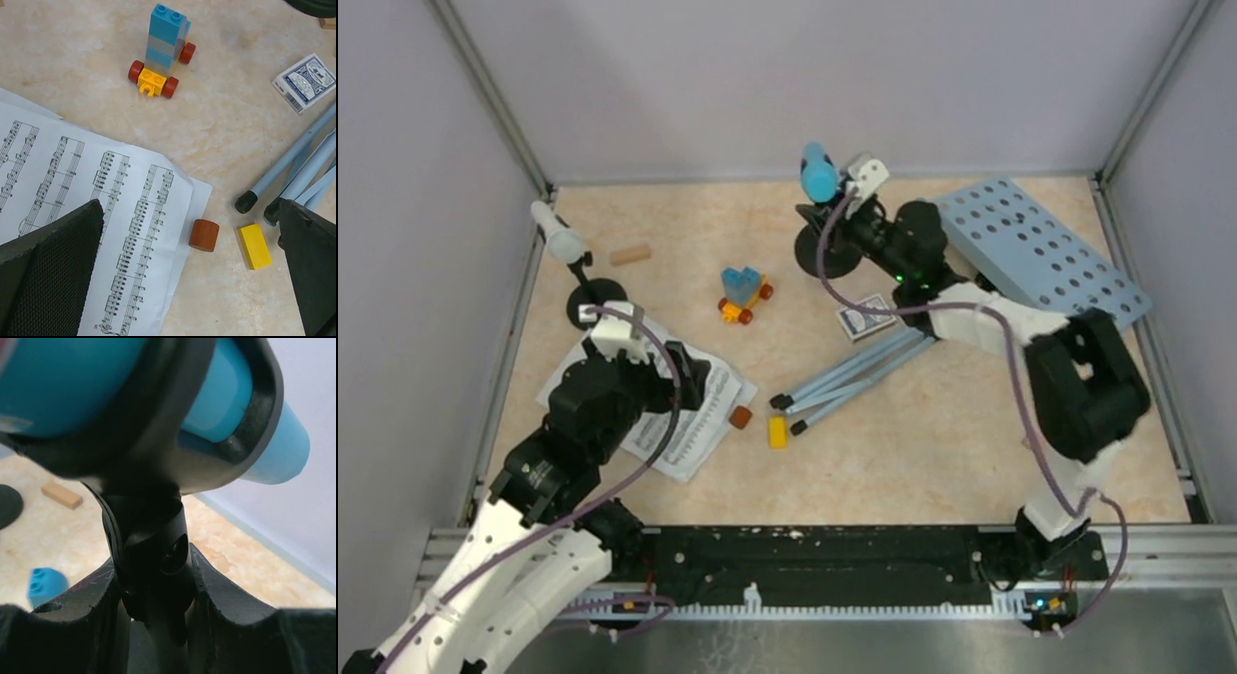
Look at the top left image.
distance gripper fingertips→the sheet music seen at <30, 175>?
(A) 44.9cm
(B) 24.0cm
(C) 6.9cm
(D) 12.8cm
(B)

